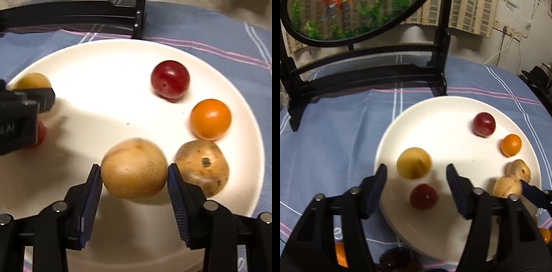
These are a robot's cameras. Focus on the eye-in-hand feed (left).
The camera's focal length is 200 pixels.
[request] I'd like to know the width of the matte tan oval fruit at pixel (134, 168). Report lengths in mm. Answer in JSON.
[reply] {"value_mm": 39}
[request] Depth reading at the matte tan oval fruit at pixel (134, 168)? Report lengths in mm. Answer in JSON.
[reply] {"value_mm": 101}
